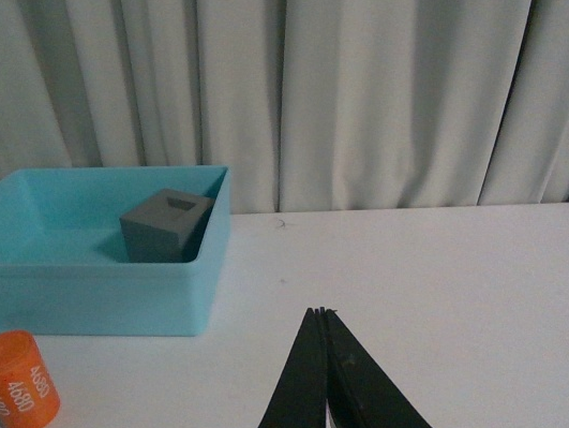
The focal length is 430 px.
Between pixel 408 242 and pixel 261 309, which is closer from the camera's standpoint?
pixel 261 309

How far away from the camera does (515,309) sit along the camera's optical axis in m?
0.498

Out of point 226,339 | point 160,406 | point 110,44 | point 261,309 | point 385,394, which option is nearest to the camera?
point 385,394

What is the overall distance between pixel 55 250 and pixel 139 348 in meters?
0.252

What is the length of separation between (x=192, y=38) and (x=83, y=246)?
0.331m

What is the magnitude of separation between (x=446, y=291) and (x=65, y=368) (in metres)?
0.438

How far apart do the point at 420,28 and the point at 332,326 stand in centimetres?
56.6

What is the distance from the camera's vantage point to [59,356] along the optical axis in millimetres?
434

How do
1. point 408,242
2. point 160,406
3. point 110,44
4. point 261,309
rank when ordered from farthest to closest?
point 408,242, point 110,44, point 261,309, point 160,406

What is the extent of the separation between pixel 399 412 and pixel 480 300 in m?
0.498

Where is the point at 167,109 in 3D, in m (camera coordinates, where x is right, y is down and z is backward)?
(-0.161, -0.143, -0.582)

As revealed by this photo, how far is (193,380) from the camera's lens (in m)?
0.410

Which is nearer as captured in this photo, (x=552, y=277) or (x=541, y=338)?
(x=541, y=338)

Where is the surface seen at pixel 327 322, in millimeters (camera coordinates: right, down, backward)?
(9, 23, -92)

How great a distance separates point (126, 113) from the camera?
0.593 meters

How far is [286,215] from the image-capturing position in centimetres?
68.9

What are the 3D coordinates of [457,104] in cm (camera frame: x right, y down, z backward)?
(23.9, -15.1, -60.1)

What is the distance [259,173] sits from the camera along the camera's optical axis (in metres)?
0.659

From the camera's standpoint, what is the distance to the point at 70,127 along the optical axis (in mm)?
613

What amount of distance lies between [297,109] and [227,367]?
350 mm

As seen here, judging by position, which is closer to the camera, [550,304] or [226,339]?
[226,339]

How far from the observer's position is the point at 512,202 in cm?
70.5

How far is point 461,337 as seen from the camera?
460 millimetres
